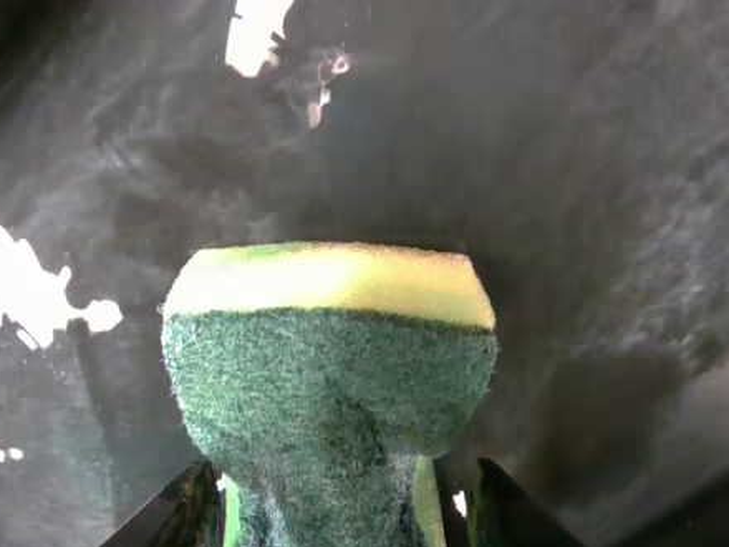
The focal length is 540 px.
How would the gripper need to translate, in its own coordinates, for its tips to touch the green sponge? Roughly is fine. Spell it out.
zero centimetres left; three centimetres up; one centimetre back
